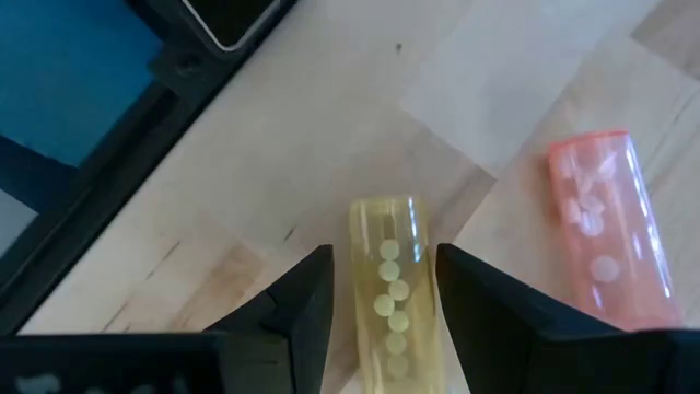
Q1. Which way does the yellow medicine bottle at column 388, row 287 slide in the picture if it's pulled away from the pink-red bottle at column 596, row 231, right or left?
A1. Left

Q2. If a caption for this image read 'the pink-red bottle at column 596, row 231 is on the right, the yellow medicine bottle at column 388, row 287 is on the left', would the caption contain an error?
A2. No

